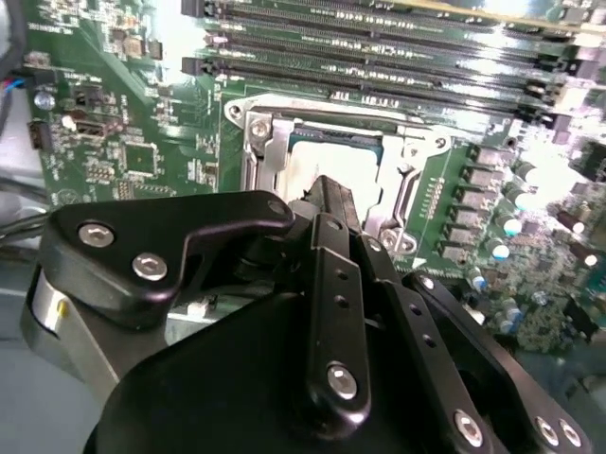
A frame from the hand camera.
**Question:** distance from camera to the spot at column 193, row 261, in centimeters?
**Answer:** about 9.2 centimeters

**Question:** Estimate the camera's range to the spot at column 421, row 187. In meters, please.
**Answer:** about 0.183 meters

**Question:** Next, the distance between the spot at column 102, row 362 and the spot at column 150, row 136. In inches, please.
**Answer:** about 5.4 inches

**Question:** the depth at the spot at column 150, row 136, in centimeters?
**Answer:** about 17.8 centimeters

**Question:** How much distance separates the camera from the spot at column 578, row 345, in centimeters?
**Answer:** about 21.8 centimeters

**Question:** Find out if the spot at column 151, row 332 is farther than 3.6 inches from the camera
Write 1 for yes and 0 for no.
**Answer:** 0

